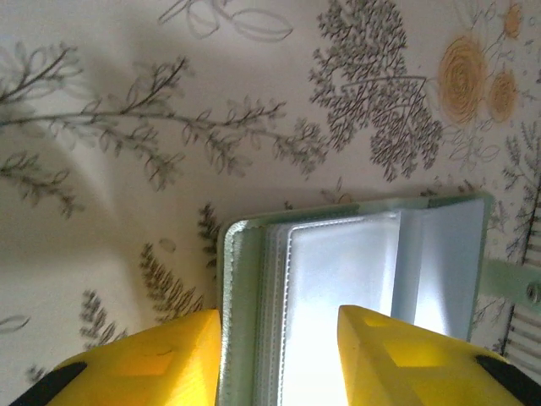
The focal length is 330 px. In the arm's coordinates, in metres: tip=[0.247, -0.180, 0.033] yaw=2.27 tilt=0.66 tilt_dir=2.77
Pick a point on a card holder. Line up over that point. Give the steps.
Card holder: at (338, 254)
Going straight down, the gripper lands at: (251, 303)
Error right in the picture: about 0.034 m
Error up in the picture: about 0.012 m
Picture right, in the arm's axes = (cos(yaw), sin(yaw)) = (cos(2.27), sin(2.27)) = (-0.644, 0.765)
Picture up, in the arm's axes = (-sin(yaw), cos(yaw)) = (-0.765, -0.644)
Move = error right * picture right + error up * picture up = 0.034 * (-0.644, 0.765) + 0.012 * (-0.765, -0.644) = (-0.031, 0.018) m
Goal = tip + move = (0.247, -0.180) + (-0.031, 0.018) = (0.216, -0.162) m
Distance to move = sqrt((-0.031)^2 + 0.018^2) = 0.036 m
Lined up to begin with (within 0.02 m)? 0.036 >= 0.02, so no
